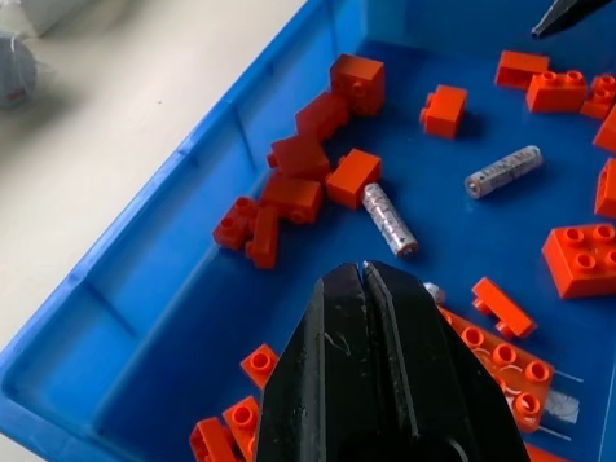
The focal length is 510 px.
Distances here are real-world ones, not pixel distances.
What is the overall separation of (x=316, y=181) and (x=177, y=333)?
106mm

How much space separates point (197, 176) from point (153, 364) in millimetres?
91

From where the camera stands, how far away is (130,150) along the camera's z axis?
0.331 m

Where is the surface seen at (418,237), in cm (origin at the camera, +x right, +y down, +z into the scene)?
(5.8, 0.4, 26.8)

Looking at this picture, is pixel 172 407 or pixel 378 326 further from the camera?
pixel 172 407

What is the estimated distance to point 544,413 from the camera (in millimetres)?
207

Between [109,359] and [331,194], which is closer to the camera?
[109,359]

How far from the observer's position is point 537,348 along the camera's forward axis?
0.738 feet

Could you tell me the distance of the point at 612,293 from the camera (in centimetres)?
23.3

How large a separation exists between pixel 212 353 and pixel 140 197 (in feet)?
0.262

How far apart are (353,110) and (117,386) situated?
8.12 inches

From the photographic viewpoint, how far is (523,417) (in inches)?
7.78

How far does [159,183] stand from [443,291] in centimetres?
14.1

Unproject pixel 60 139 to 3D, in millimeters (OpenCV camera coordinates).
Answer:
(-169, -62, 349)

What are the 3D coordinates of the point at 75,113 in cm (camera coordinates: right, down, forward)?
(-16.5, -8.3, 36.4)

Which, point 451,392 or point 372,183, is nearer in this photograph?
point 451,392

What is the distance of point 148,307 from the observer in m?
0.241

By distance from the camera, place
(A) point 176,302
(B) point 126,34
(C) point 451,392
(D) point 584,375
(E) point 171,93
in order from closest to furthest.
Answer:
(C) point 451,392, (D) point 584,375, (A) point 176,302, (E) point 171,93, (B) point 126,34

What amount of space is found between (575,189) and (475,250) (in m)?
0.069

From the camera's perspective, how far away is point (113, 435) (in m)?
0.219

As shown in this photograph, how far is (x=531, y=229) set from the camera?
26.3 cm

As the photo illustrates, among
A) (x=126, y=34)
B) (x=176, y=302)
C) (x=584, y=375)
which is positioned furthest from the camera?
(x=126, y=34)

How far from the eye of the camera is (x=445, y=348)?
2.59 inches
